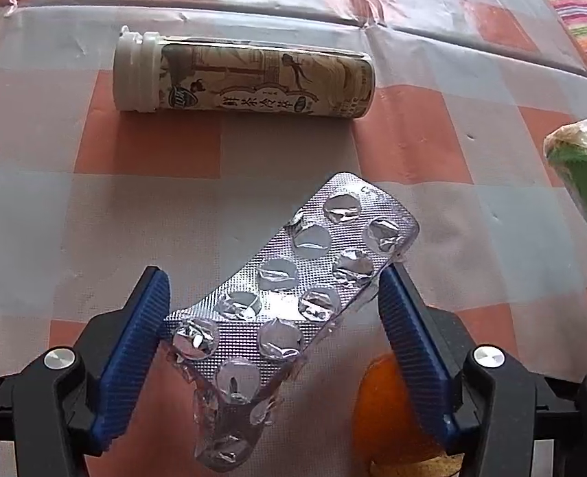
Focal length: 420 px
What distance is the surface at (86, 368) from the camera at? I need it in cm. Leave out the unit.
8

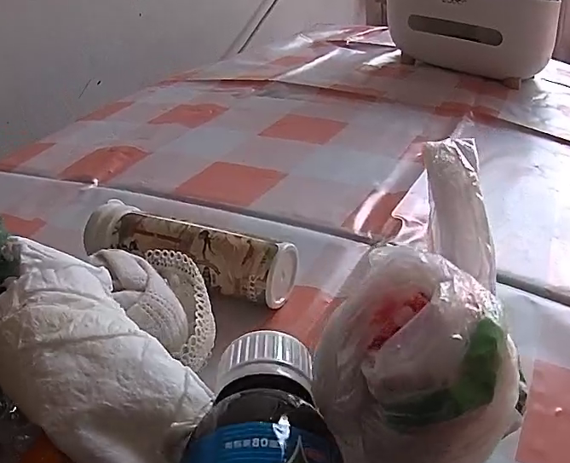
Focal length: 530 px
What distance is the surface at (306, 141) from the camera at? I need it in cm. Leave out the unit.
40

